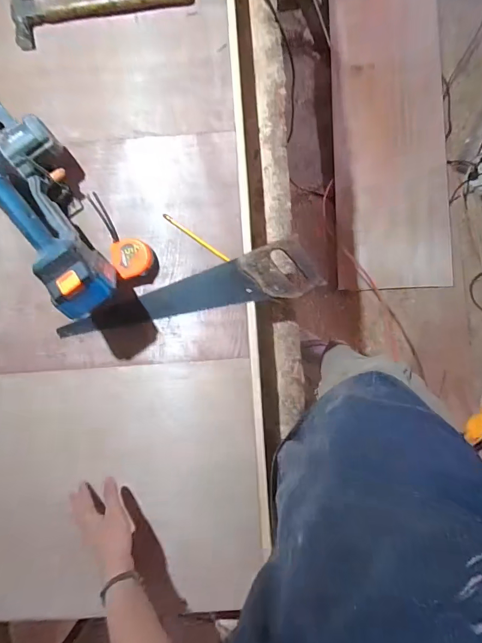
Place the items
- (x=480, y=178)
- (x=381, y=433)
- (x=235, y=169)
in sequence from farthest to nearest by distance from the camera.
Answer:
(x=480, y=178) > (x=235, y=169) > (x=381, y=433)

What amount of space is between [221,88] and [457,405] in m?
1.28

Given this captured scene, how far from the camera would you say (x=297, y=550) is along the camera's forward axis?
1.218 feet

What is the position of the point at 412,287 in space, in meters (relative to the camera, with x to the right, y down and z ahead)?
(0.663, -0.135, 1.394)

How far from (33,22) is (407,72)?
1.33 m

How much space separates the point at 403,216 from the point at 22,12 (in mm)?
1279

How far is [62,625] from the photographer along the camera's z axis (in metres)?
1.10

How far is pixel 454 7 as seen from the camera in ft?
4.53

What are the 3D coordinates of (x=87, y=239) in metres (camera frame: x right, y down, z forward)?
(-0.287, -0.155, 0.698)

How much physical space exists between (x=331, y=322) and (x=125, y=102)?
3.426ft

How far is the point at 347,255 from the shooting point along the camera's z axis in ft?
4.67

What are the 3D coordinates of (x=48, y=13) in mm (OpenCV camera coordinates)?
(-361, -581, 687)

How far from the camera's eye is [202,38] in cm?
69.3

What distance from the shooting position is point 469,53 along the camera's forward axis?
140.5 cm

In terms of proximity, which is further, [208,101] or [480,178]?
[480,178]

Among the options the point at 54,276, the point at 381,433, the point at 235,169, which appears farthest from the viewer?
the point at 235,169

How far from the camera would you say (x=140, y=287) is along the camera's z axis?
0.68 m

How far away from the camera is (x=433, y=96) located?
4.547ft

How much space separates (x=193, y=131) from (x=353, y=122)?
0.97 meters

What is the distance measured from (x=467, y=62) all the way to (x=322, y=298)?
1.12m

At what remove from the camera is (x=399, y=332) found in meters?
1.38

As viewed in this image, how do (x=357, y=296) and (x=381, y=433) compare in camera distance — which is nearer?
(x=381, y=433)

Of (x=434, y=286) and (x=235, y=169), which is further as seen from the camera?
(x=434, y=286)
